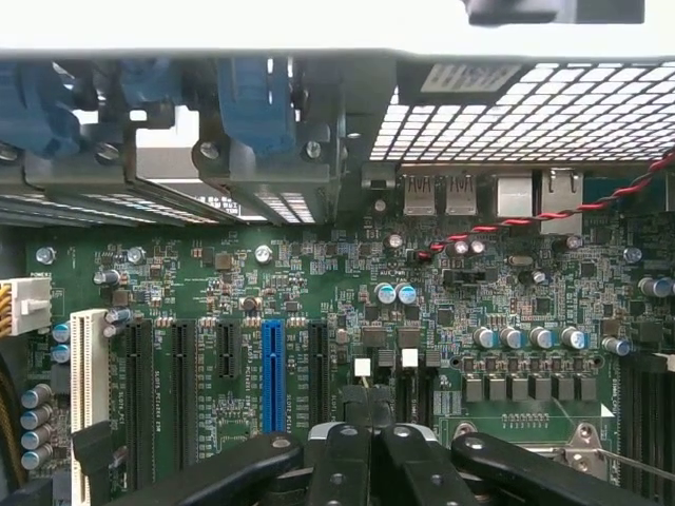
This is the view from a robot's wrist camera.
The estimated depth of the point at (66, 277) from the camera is 0.190 m.
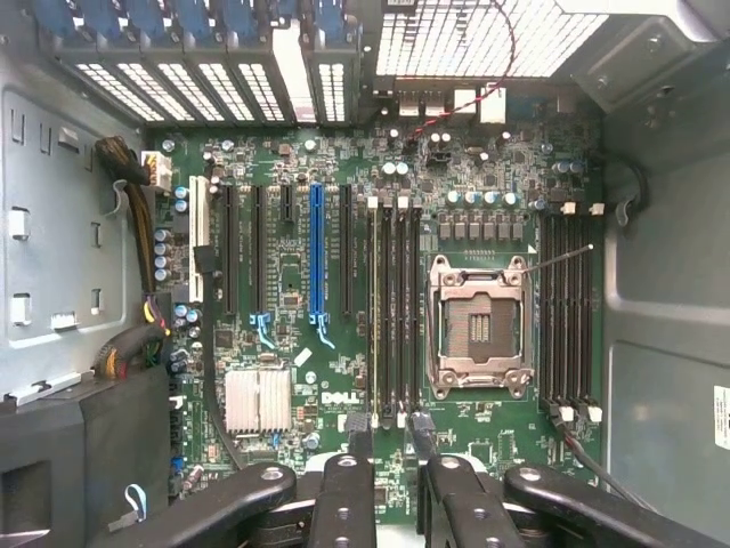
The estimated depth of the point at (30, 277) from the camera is 0.204 m.
